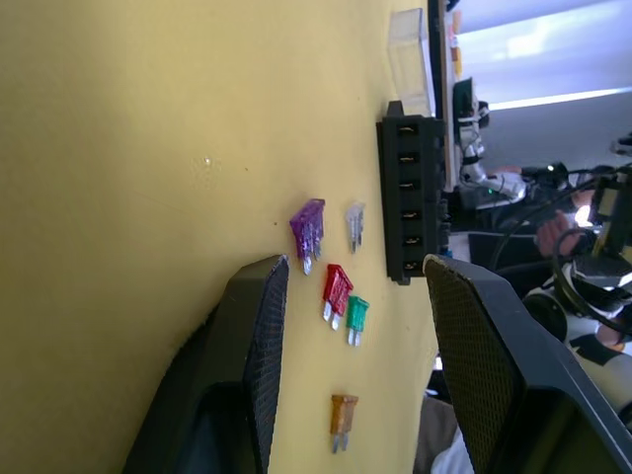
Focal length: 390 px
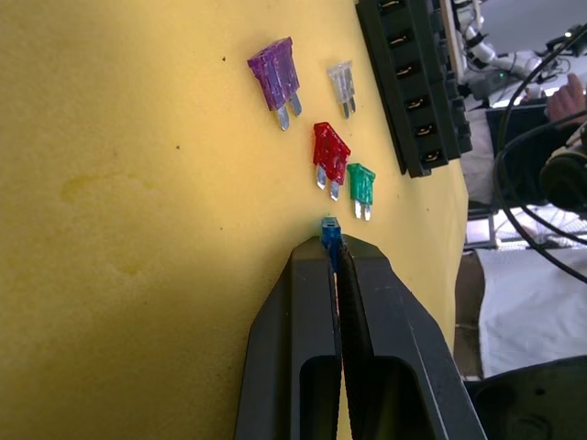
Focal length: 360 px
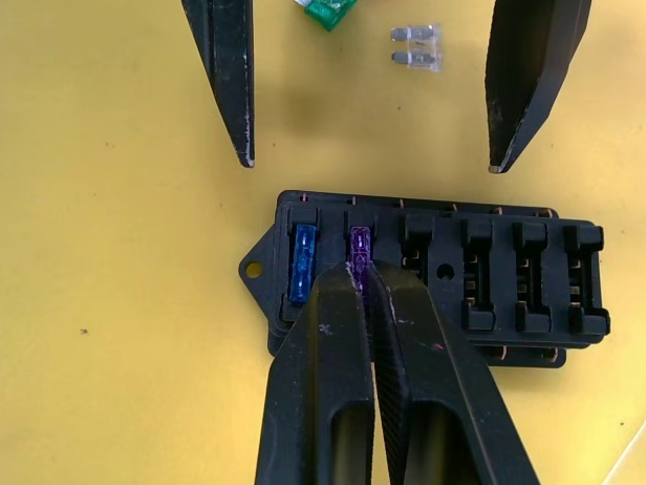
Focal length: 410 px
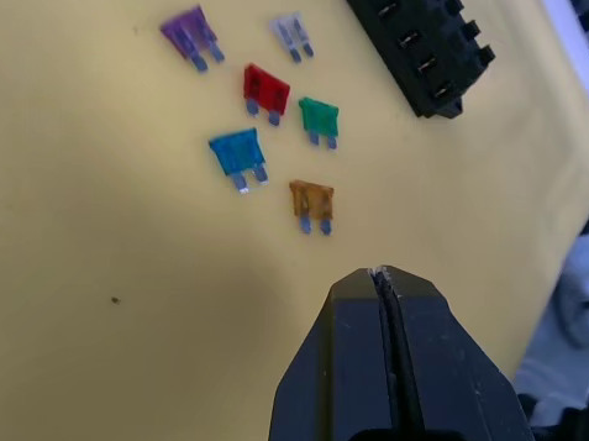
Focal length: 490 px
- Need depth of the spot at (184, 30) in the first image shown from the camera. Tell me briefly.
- It's about 3.1 in away.
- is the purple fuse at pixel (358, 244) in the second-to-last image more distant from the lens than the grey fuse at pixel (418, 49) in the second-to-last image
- Nope.
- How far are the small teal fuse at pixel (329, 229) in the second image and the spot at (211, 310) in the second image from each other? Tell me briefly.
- 1.8 in
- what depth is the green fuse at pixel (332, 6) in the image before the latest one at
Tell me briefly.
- Somewhere near 5.8 in.
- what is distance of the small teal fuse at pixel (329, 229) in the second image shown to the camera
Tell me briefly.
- Depth: 4.1 in.
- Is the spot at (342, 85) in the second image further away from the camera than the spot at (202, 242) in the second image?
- Yep.
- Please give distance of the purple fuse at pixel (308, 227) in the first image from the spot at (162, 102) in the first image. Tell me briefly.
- The distance is about 2.3 in.
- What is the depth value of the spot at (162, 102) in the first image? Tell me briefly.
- About 2.9 in from the camera.
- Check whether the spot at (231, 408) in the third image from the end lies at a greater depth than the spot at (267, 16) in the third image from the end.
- Nope.
